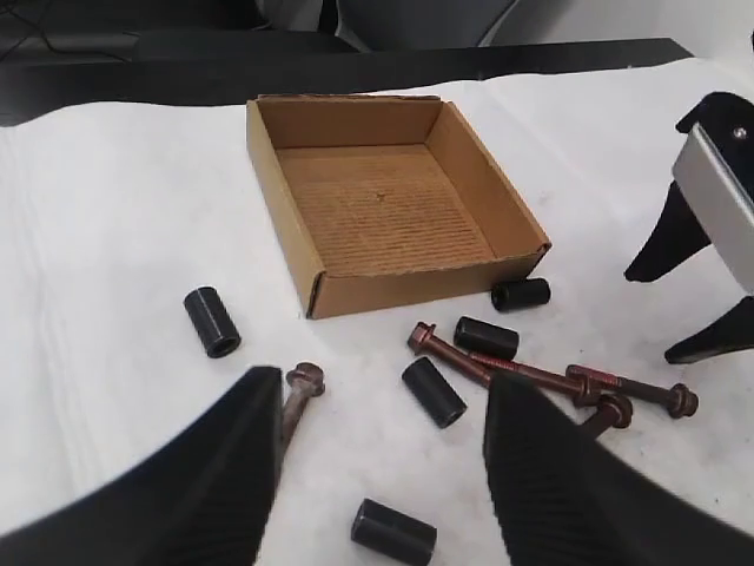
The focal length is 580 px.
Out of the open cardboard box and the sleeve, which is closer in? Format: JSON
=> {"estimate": "sleeve"}
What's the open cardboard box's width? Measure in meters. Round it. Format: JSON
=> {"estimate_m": 0.16}
